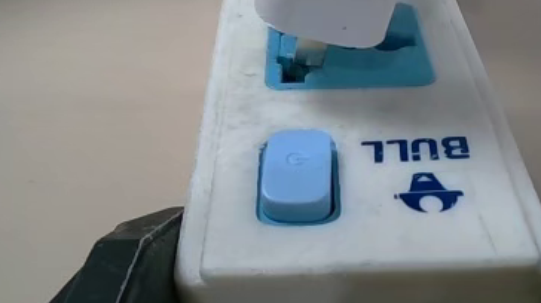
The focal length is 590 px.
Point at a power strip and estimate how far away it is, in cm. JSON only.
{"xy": [367, 223], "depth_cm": 8.3}
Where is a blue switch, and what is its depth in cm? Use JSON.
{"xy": [297, 156], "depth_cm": 8.8}
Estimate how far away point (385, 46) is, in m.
0.11
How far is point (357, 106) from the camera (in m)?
0.10
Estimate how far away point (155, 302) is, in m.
0.07
